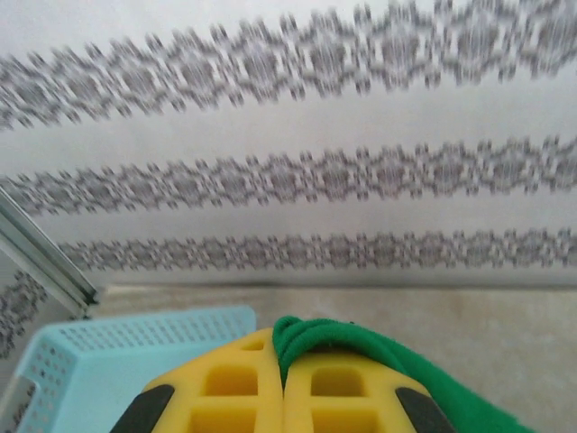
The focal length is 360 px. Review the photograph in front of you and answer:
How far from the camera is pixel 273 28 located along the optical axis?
0.294m

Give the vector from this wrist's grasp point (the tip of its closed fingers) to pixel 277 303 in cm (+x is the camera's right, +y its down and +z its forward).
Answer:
(-0.9, 9.1, 43.7)

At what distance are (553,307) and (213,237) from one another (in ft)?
1.517

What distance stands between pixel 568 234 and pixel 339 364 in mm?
481

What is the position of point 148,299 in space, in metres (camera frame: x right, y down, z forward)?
(-0.218, 0.130, 0.574)

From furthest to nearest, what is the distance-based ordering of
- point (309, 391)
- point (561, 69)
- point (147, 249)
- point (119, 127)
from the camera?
point (147, 249) → point (119, 127) → point (561, 69) → point (309, 391)

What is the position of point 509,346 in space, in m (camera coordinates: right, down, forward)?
(0.282, 0.158, 0.435)

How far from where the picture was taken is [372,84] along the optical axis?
319mm

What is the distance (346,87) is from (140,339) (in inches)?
16.25

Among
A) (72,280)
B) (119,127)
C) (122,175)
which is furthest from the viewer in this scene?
(72,280)

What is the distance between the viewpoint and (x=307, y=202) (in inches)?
16.91

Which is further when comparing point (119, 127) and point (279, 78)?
point (119, 127)

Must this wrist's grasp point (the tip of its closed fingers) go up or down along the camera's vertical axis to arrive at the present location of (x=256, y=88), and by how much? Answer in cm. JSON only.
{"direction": "up", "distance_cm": 15.7}

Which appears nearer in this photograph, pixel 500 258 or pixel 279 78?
pixel 279 78

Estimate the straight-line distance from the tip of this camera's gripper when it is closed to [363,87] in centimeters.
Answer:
28.4

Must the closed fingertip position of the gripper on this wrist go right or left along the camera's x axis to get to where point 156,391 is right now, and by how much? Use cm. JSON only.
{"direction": "left", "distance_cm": 2.3}

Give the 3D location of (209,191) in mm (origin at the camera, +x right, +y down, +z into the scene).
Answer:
(-89, -34, 432)

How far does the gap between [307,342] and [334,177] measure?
0.333m

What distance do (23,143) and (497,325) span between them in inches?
24.48

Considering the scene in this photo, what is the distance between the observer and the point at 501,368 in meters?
0.421

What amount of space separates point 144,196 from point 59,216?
14.6 centimetres

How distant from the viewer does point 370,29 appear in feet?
0.940

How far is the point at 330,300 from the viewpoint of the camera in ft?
1.703

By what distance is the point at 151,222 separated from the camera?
48.3 centimetres

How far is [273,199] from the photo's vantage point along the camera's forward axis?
1.416 feet

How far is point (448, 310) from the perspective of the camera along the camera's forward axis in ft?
1.575

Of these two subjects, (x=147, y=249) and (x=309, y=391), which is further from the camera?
(x=147, y=249)
